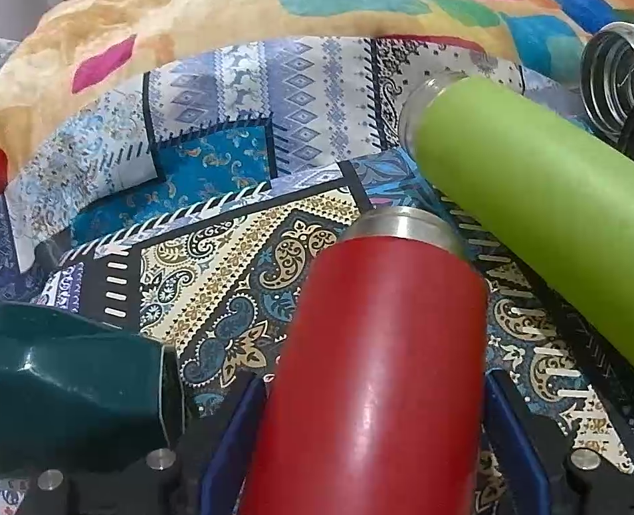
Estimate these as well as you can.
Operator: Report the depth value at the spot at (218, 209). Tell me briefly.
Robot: The spot at (218, 209) sits about 22.0 cm away.
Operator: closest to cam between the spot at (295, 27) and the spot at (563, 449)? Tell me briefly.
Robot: The nearer one is the spot at (563, 449).
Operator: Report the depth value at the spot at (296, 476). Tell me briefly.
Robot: About 8.0 cm.
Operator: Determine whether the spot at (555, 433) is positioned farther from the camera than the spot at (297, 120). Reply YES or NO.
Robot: NO
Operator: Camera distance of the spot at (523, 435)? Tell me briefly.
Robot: Its depth is about 7.7 cm.
